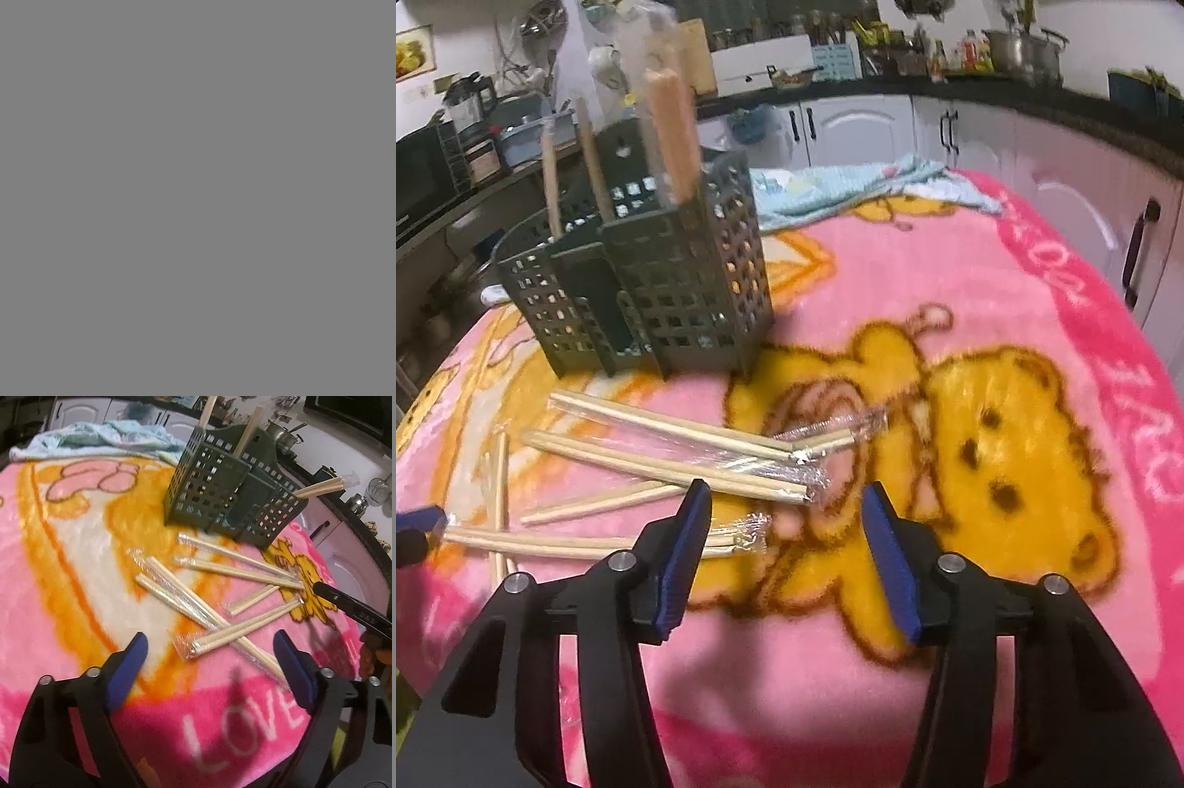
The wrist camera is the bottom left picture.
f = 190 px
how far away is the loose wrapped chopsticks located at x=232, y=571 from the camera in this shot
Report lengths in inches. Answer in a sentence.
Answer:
The range from the camera to the loose wrapped chopsticks located at x=232, y=571 is 8.1 inches.
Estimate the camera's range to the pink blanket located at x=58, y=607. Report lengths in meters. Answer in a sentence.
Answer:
Along the camera's viewing axis, the pink blanket located at x=58, y=607 is 0.109 meters out.
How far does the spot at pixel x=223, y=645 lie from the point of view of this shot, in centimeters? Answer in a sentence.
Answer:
The spot at pixel x=223, y=645 is at a depth of 15.3 centimeters.
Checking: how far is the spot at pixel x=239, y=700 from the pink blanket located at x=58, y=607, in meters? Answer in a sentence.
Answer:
From the spot at pixel x=239, y=700 to the pink blanket located at x=58, y=607 it is 0.156 meters.
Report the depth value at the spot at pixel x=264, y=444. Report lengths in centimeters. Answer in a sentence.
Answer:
The camera is separated from the spot at pixel x=264, y=444 by 19.2 centimeters.
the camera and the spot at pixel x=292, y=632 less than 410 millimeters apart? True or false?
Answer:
true
